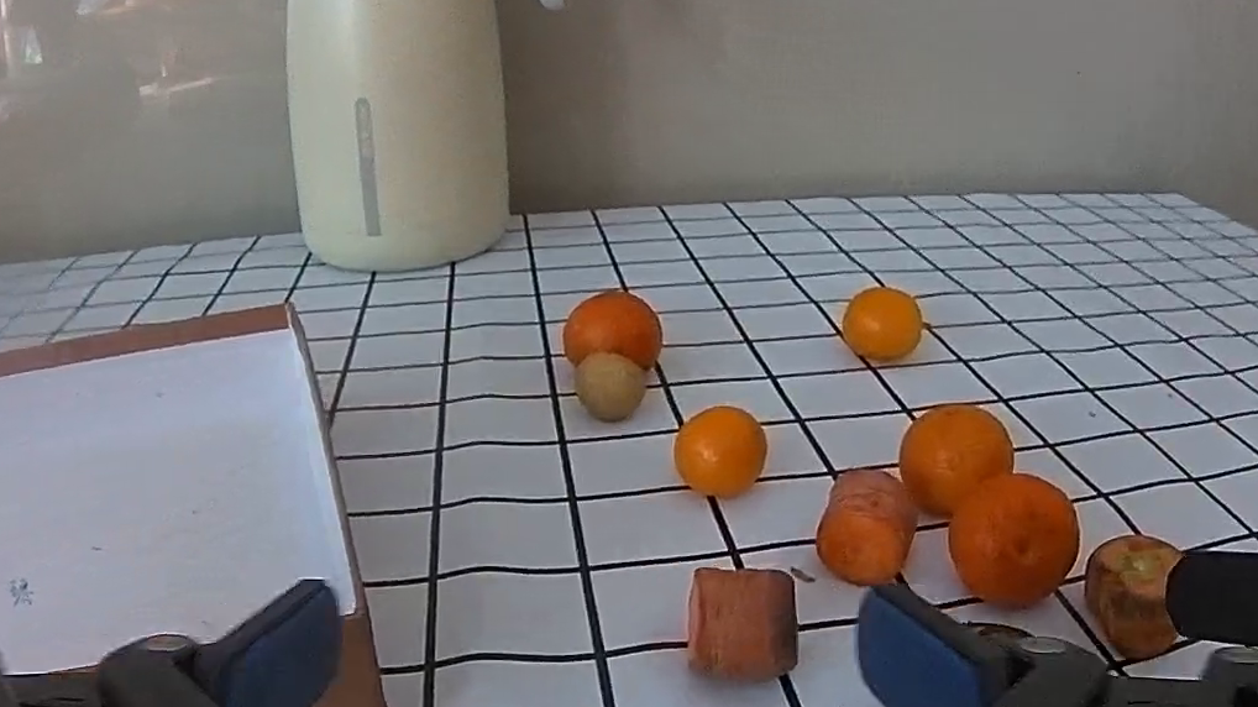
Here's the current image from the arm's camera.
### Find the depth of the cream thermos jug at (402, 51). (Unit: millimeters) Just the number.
485

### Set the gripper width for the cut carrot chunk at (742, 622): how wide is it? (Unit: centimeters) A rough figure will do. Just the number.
3

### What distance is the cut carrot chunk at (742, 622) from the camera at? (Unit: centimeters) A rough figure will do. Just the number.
22

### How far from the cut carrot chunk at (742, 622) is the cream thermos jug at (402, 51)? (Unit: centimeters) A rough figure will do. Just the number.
38

